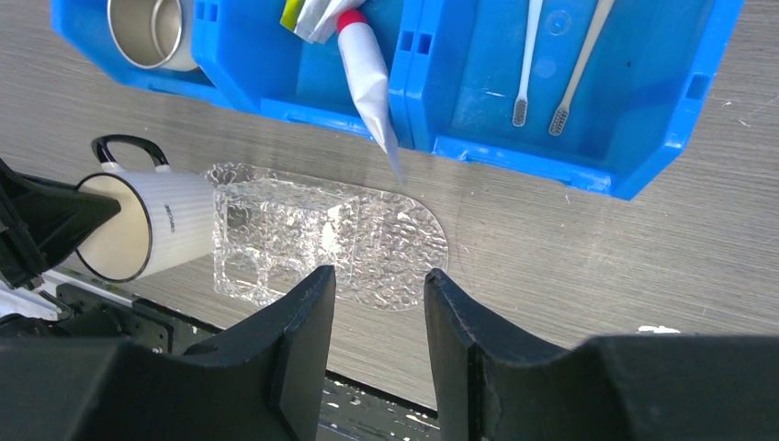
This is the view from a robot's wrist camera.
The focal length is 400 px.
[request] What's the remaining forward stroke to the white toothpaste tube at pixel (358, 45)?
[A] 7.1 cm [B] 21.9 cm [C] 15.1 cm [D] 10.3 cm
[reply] [B]
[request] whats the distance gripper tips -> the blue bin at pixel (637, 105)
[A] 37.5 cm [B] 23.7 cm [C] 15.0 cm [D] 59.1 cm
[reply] [B]
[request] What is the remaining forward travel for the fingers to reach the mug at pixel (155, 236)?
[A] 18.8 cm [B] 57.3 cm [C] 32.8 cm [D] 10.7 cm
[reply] [D]
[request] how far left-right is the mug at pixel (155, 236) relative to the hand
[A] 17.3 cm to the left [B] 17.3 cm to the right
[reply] [A]
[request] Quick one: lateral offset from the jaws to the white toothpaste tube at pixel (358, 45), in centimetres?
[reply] 1.6 cm to the left.
